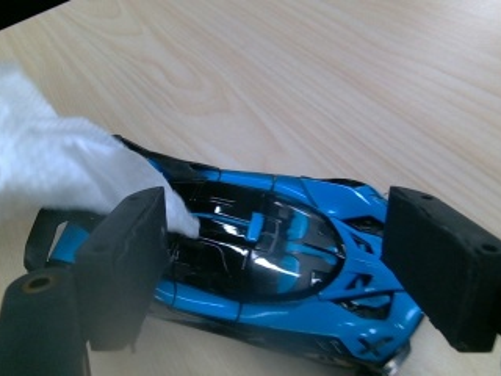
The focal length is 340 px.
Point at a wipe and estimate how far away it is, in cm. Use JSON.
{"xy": [11, 160], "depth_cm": 11.6}
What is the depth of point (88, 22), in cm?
29.9
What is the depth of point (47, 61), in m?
0.271
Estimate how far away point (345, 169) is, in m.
0.170
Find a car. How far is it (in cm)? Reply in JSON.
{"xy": [281, 278], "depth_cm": 11.7}
